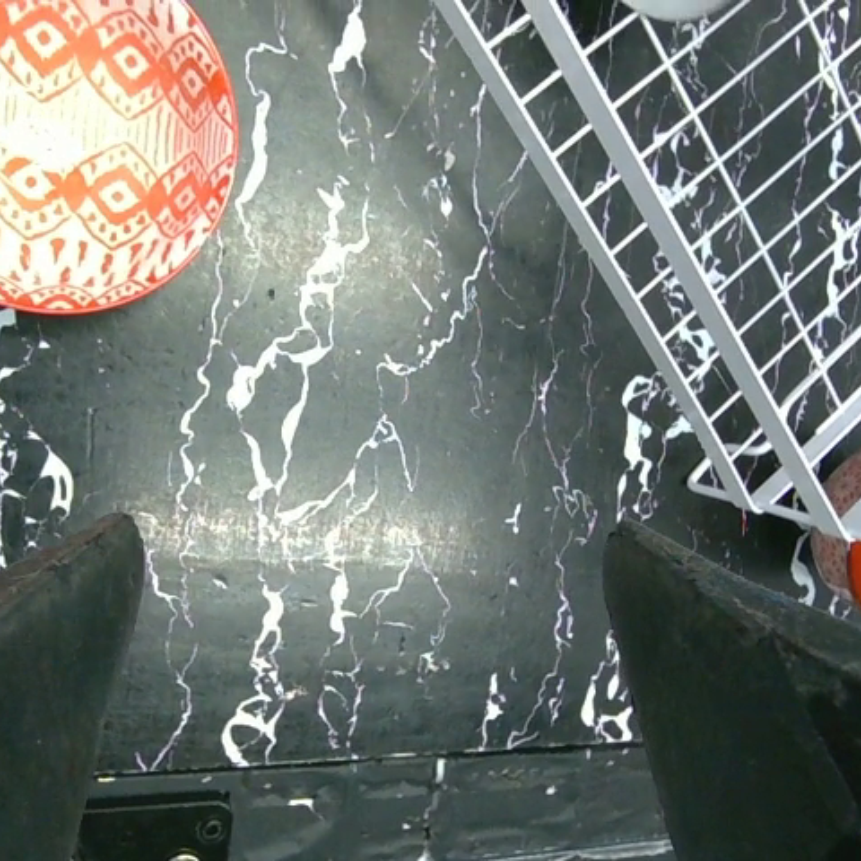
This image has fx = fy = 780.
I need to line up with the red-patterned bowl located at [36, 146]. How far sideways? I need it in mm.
left by 123
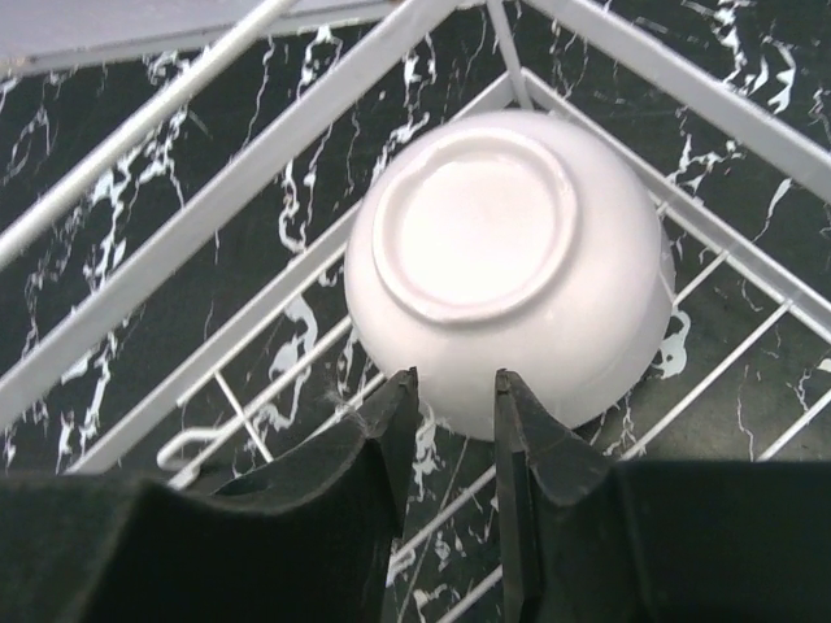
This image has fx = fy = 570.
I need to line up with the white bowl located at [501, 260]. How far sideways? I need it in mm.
right by 14
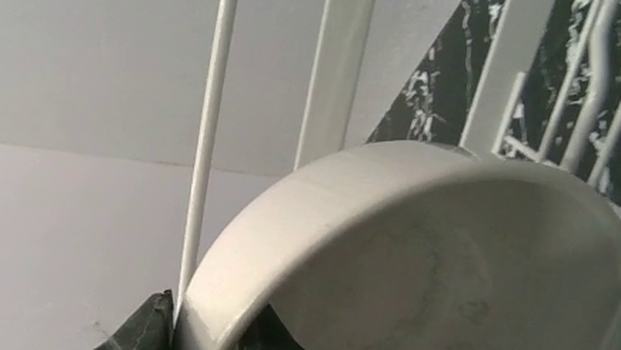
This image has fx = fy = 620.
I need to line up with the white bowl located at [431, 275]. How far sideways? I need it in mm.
right by 60
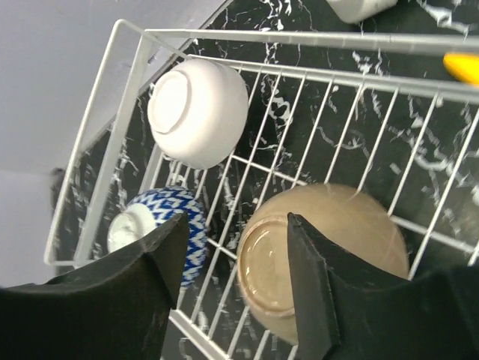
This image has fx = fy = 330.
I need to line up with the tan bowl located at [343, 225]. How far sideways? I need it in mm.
right by 58
